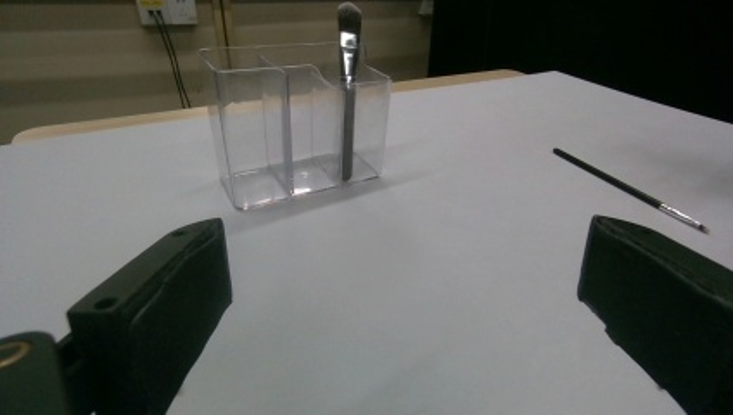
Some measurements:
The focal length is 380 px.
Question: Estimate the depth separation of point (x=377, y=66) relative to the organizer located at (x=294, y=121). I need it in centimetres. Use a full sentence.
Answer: The distance from the camera to point (x=377, y=66) exceeds that to the organizer located at (x=294, y=121) by 155.2 cm.

